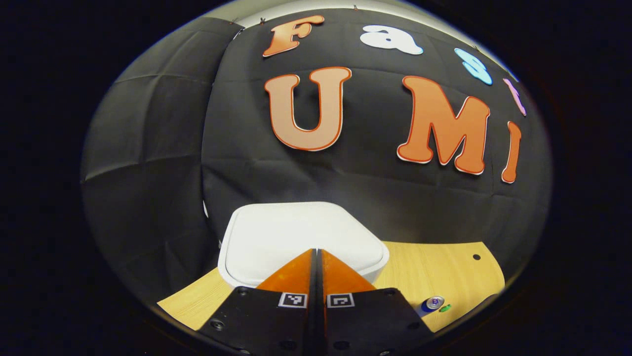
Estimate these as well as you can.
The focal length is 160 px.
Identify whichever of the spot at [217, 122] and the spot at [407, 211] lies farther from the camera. The spot at [217, 122]
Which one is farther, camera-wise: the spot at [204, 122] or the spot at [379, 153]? The spot at [204, 122]
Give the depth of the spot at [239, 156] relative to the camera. 608mm
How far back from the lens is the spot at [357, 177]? 536mm
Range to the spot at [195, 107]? 493mm
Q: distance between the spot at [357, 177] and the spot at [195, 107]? 797mm
